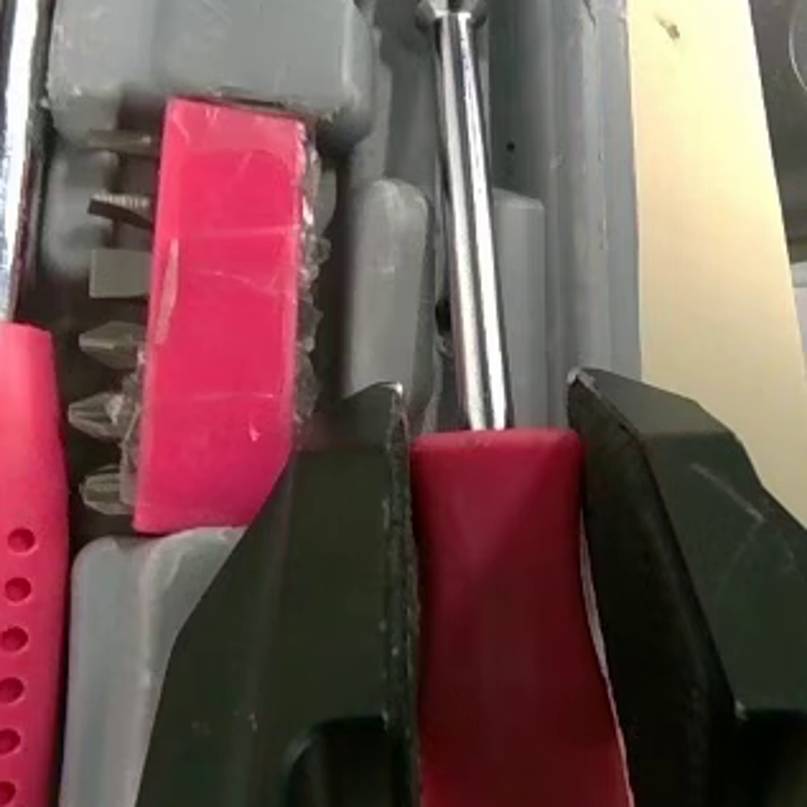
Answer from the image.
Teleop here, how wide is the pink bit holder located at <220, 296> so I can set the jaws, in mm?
roughly 16 mm
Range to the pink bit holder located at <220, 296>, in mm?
Close to 104 mm.
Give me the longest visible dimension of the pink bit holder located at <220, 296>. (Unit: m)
Somewhere around 0.045 m.
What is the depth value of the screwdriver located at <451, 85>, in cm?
About 11.6 cm.
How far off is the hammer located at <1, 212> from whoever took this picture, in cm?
Depth: 10.4 cm.
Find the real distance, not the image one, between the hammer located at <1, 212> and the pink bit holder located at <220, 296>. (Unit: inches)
My estimate is 1.0 in.
